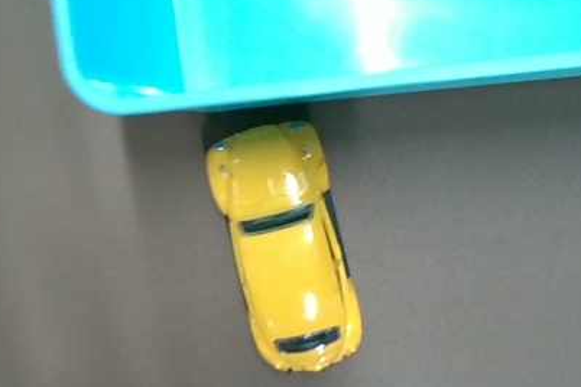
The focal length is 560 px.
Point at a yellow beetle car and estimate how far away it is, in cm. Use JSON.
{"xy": [268, 169], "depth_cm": 22.1}
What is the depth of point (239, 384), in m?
0.260
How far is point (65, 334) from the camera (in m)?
0.258
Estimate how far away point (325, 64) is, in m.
0.234
